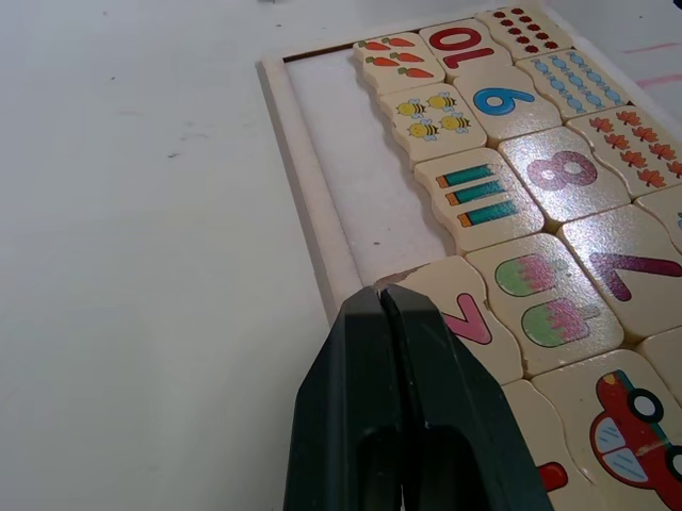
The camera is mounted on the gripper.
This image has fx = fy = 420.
Estimate the camera's range to point (283,316). Use centimeters. Digits only. -> 11.8
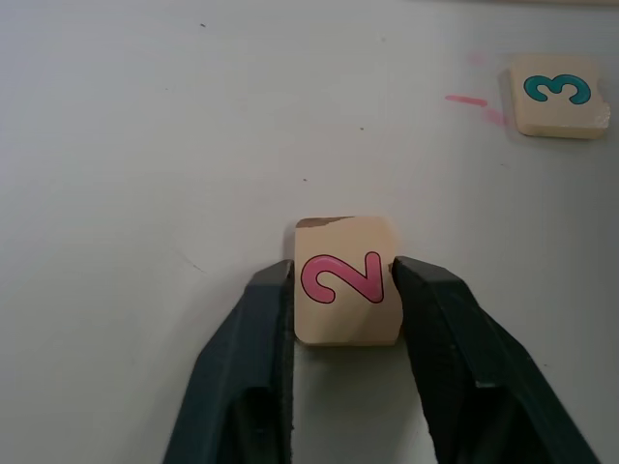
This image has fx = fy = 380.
Estimate the camera's range to point (578,100). Use centimeters. Digits only. -> 13.0
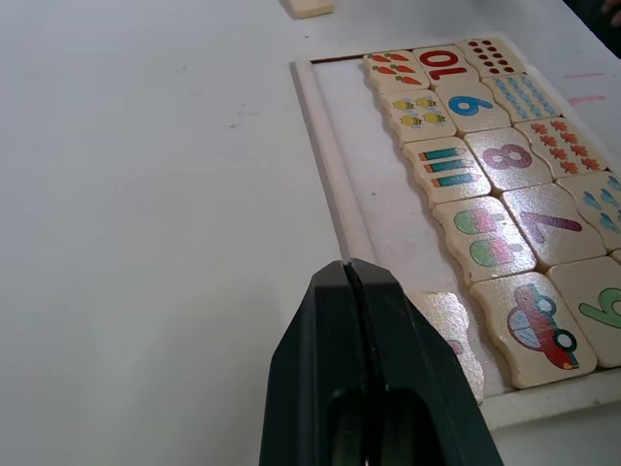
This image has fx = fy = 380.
Estimate the camera's range to point (322,37). Use centimeters. Digits only. -> 23.9
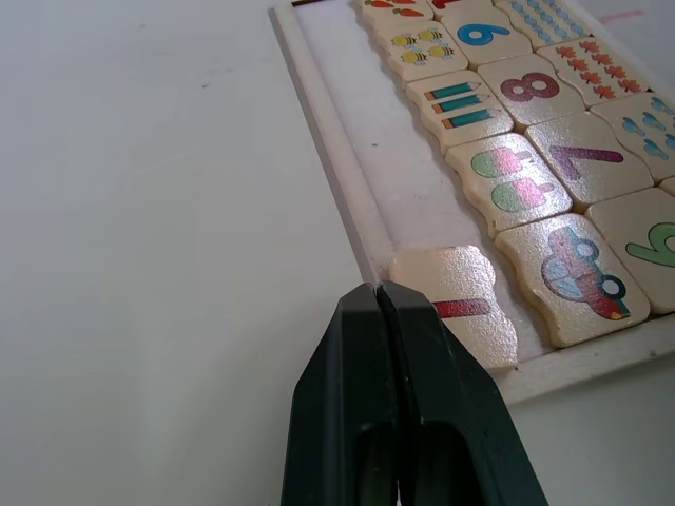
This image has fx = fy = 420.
Estimate the camera's range to point (593,173). Use centimeters. Digits only. -> 13.4
